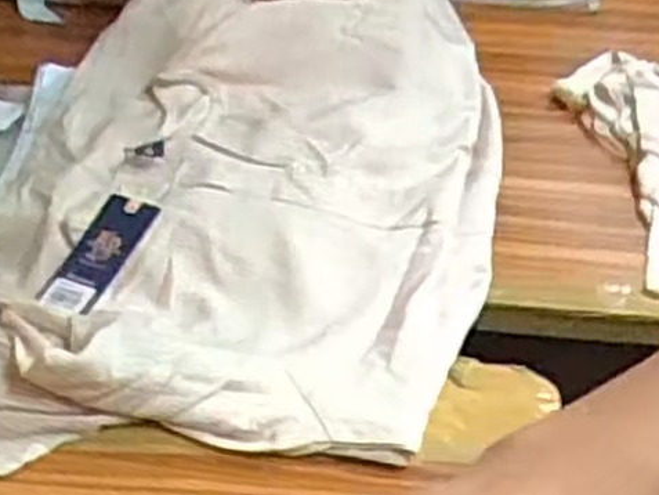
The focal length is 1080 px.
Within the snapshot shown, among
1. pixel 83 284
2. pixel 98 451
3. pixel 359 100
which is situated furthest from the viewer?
pixel 359 100

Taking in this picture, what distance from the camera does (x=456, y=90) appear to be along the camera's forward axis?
0.983 metres

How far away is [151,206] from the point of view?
2.652ft

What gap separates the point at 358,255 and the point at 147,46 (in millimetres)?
264

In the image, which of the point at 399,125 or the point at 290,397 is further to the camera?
the point at 399,125

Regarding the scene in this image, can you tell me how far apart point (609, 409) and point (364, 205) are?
0.477m

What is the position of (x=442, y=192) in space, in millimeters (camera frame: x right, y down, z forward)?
(91, -44, 876)

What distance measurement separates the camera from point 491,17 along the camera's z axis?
3.790 ft

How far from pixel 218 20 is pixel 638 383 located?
0.620 metres

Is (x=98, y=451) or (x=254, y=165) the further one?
(x=254, y=165)

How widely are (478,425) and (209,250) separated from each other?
23.3 centimetres

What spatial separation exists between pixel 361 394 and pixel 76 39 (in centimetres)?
55.7

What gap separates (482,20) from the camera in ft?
3.727

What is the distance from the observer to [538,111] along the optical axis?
1.033m

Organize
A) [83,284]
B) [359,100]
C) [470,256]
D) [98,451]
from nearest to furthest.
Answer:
1. [98,451]
2. [83,284]
3. [470,256]
4. [359,100]

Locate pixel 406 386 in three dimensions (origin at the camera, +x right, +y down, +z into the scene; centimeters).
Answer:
(5.2, 9.4, 72.6)

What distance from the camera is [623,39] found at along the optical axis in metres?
1.162

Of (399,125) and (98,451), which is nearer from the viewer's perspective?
(98,451)

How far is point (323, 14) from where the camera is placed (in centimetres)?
95.3

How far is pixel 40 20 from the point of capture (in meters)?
1.109

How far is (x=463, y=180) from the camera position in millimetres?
887

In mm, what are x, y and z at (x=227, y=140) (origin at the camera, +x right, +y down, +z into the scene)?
(-84, -88, 888)

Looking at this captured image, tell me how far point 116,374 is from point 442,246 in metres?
0.279
